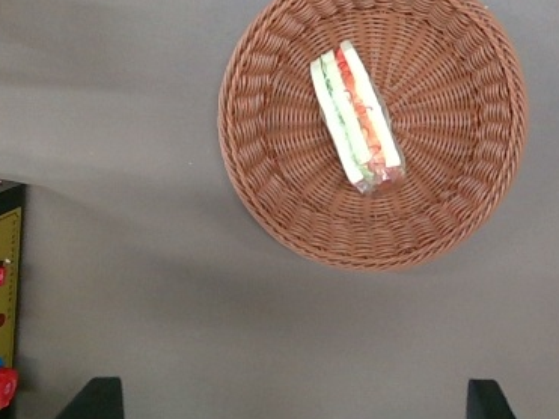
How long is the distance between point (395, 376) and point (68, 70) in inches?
19.13

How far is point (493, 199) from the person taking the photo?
1.813 feet

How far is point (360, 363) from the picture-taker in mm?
667

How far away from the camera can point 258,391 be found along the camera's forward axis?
2.256 ft

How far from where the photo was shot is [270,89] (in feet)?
1.949

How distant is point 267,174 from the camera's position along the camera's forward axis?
601 millimetres

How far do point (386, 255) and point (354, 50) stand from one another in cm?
20.4

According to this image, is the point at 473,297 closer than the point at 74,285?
Yes

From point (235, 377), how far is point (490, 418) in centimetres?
59.2

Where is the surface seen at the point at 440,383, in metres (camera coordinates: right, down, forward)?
(0.187, 0.202, 0.663)

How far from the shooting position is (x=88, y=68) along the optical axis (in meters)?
0.619

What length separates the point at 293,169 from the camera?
24.09 inches

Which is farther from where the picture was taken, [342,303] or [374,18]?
[342,303]

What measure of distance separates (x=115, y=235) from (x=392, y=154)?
33.1 centimetres

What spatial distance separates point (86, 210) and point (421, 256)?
360mm

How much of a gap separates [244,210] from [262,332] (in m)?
0.143

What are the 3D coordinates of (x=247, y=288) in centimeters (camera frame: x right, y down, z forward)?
(-3.3, 8.8, 65.9)

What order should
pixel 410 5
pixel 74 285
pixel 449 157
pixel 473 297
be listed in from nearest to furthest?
pixel 410 5 < pixel 449 157 < pixel 473 297 < pixel 74 285

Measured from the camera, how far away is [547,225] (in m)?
0.609

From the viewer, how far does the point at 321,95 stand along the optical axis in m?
0.542

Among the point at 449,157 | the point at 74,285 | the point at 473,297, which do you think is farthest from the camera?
the point at 74,285

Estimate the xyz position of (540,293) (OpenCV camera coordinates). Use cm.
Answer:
(29.2, 9.4, 62.7)
